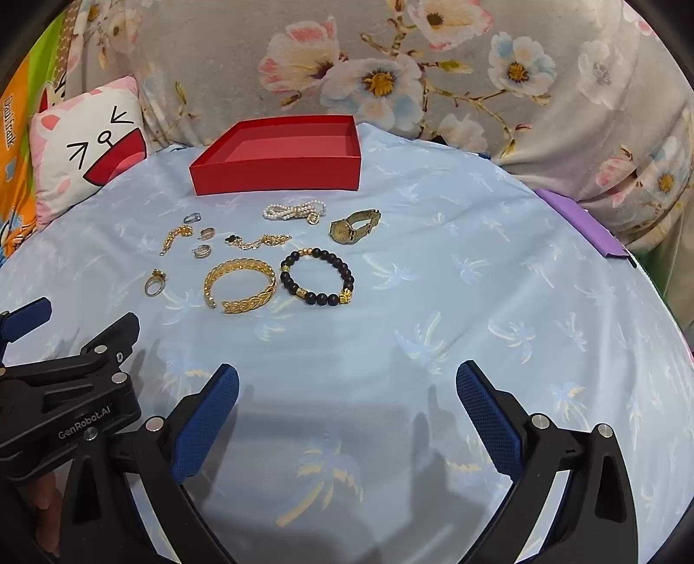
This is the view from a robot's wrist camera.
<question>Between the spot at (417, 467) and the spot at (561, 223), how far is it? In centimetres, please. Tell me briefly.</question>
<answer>Just about 51.3cm.</answer>
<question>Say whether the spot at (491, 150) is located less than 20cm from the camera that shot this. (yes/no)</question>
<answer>No</answer>
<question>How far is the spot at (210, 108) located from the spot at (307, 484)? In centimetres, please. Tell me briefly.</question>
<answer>Best guess: 72.9cm.</answer>
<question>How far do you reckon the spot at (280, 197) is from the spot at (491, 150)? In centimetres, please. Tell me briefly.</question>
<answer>Approximately 51.9cm.</answer>
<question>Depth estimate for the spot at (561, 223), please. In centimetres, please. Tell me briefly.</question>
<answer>Looks like 38.5cm.</answer>
